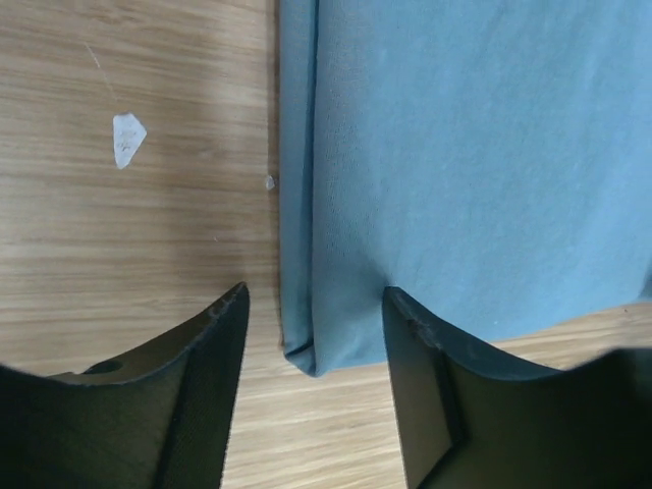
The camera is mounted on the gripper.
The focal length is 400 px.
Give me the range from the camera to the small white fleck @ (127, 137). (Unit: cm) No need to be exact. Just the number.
12
